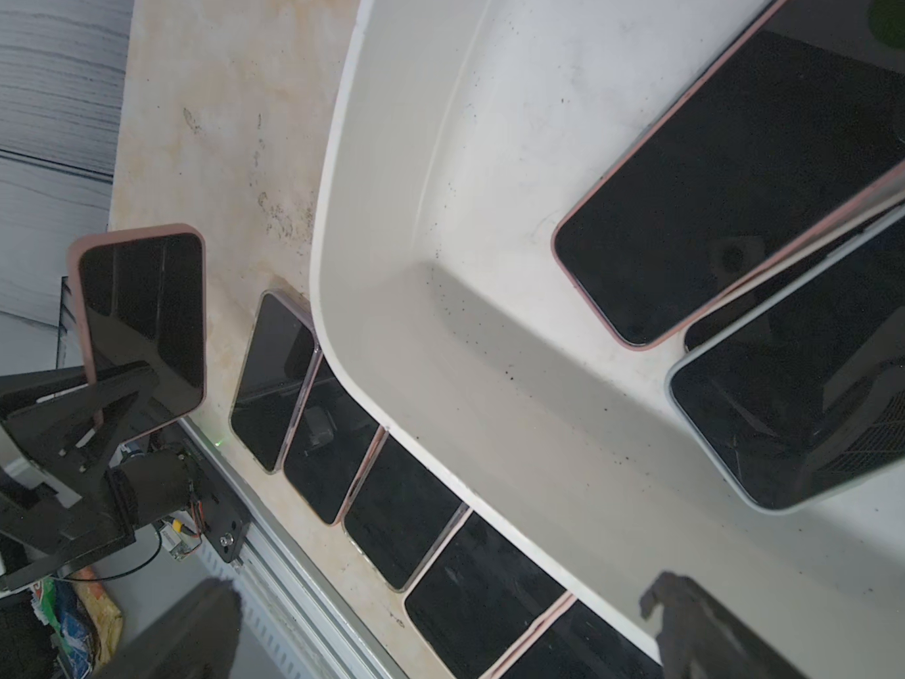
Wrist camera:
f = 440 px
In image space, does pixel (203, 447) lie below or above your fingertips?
In the picture, pixel (203, 447) is above the fingertips.
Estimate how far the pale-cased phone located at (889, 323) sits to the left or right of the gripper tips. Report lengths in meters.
Approximately 0.163 m to the right.
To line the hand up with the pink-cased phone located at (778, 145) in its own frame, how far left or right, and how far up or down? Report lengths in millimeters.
Move the gripper 128 mm to the right and 70 mm up.
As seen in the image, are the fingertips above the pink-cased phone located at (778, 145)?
No.
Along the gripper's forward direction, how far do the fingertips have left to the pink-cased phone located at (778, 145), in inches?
It's 4.8 in.
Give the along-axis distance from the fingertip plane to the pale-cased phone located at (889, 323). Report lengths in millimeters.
86 mm.
